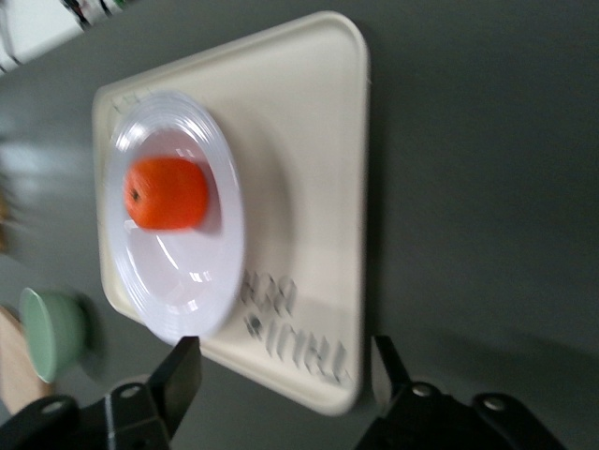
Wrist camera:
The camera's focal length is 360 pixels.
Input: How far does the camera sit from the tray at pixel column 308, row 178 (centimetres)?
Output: Approximately 25.1cm.
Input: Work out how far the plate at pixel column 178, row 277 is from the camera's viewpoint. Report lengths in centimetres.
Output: It's 37.0cm away.
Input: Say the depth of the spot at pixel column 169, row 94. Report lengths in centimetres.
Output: Looks like 33.1cm.
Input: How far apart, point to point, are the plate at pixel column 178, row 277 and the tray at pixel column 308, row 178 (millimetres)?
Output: Around 196mm.
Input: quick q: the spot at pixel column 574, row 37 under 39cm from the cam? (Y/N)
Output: Y.
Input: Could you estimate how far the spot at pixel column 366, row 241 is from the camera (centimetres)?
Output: Roughly 22.9cm.
